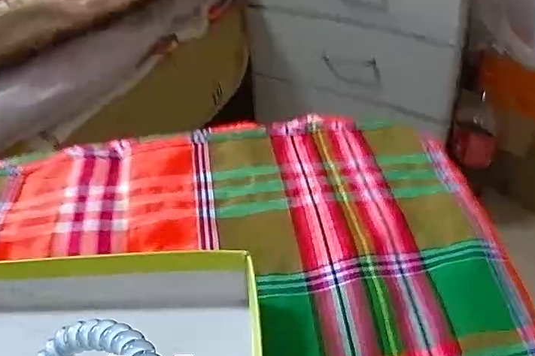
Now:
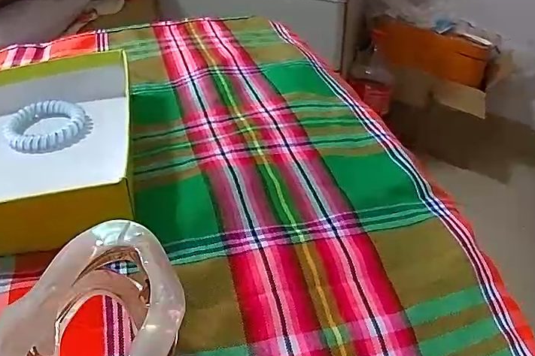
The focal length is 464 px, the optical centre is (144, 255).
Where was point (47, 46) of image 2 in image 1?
[128, 156]
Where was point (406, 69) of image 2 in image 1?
[512, 114]
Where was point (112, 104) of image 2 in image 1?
[228, 319]
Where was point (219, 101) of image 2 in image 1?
[376, 335]
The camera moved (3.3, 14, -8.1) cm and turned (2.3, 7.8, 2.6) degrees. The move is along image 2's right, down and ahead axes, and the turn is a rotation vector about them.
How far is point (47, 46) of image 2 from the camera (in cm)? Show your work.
In image 1: (128, 156)
Lens distortion: too large to triangulate
Depth ≈ 39.4 cm
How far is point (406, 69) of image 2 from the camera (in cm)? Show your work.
In image 1: (512, 114)
Lens distortion: too large to triangulate
Depth ≈ 88.0 cm
